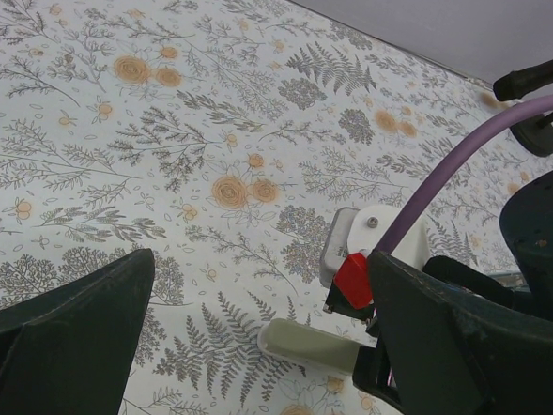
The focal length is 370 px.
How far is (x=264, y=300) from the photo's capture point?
0.362 meters

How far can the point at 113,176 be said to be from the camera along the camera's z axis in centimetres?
35.4

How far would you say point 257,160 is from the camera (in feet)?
1.417

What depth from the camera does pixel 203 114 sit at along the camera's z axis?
429 millimetres

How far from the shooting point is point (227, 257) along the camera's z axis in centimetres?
36.6

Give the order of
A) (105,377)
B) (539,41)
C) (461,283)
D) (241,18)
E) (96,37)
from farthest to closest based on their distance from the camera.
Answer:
(539,41) > (241,18) > (96,37) > (461,283) > (105,377)

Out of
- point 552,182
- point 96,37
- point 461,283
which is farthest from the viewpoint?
point 96,37

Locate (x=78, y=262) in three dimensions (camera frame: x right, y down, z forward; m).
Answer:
(-0.171, 0.047, 0.310)

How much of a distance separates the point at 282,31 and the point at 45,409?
1.861 ft

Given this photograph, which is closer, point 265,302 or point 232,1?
point 265,302

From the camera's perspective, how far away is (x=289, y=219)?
41.5cm

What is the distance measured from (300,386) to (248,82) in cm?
36.3

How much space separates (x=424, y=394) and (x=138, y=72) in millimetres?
427

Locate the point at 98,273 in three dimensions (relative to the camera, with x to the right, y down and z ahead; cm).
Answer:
(-5.5, 2.0, 11.1)

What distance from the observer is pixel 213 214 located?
380mm

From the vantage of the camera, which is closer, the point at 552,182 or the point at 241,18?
the point at 552,182

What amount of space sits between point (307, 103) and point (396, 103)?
0.169 meters

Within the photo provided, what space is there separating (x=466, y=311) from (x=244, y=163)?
0.354 m

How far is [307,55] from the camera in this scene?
21.64 inches

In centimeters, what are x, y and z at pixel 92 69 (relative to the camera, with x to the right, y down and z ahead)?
(-20.1, -15.0, 39.5)

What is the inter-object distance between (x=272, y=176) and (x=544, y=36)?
590 millimetres

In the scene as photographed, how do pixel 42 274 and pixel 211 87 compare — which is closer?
pixel 42 274

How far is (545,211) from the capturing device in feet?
0.456
